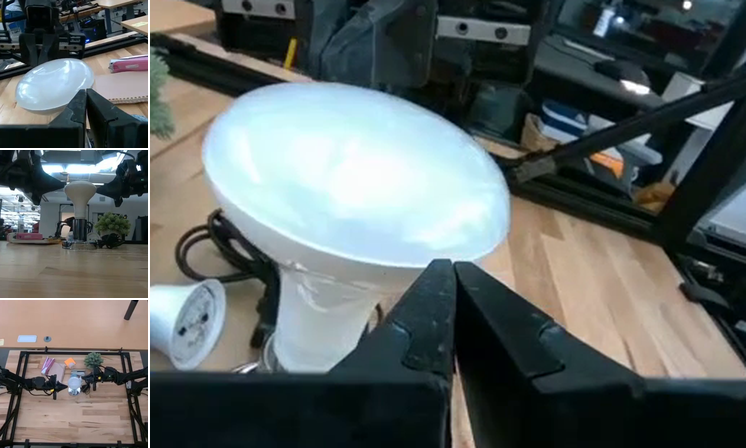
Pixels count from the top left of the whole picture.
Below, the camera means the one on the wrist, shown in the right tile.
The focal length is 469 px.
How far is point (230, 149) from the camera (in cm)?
13.0
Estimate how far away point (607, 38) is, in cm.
321.3
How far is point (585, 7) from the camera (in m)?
3.387
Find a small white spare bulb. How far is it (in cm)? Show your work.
Location: (169, 318)
Opposite edges: (164, 285), (167, 355)
Apparent size = √((167 − 164)² + (355 − 285)²) = 70 px
Real size ≈ 3.7 cm
Depth = focal length × real size ÷ apparent size = 469 × 3.7 ÷ 70 = 24.8 cm
